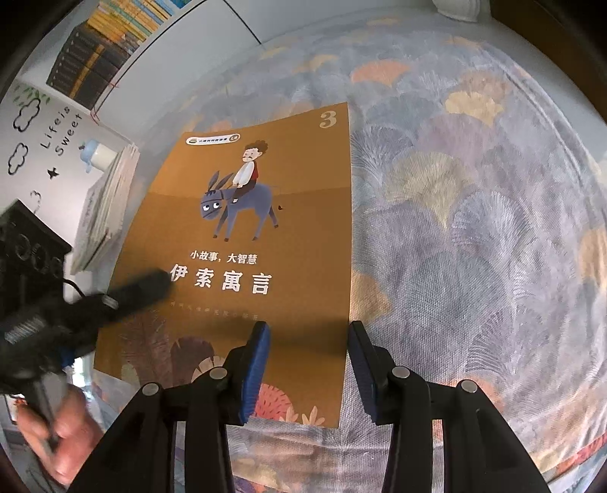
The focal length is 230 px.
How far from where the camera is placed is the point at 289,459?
11.5 cm

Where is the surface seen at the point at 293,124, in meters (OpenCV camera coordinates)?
(-0.010, -0.114, 0.161)

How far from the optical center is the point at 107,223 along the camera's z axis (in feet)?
0.823

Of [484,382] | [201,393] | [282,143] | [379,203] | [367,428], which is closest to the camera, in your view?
[201,393]

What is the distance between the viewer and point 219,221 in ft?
0.457

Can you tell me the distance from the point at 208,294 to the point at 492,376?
0.163 m

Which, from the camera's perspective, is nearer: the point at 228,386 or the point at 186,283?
the point at 228,386

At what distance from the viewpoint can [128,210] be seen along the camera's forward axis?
0.288 metres

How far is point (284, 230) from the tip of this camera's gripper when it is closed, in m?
0.059

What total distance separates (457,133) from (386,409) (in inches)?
6.43

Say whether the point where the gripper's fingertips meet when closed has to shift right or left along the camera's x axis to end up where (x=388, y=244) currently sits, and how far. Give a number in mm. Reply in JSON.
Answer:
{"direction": "right", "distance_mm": 44}

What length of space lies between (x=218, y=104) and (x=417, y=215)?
1.004 feet

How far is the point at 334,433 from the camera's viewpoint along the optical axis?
110 mm

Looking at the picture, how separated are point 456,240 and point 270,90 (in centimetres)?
24.6

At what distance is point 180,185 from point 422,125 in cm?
18.5

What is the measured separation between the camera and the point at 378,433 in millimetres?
100

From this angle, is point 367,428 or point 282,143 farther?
point 282,143

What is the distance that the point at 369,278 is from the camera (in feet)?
0.404

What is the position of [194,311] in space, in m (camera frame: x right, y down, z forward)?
(-0.064, 0.025, 0.124)

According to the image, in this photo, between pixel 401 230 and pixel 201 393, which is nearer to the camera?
pixel 201 393

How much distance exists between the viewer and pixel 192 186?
15.5 centimetres

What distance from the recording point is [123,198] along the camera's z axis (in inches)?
11.38

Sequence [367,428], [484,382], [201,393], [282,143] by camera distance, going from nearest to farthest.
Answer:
[201,393], [484,382], [367,428], [282,143]

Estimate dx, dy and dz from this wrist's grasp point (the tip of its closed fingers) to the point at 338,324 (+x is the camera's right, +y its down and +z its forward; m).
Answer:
(0.015, -0.008, -0.014)

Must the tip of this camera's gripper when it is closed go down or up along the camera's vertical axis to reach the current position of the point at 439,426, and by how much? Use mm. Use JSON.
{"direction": "down", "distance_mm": 49}

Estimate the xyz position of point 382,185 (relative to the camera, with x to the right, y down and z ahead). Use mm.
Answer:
(46, -50, 130)

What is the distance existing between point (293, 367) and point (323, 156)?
0.128m
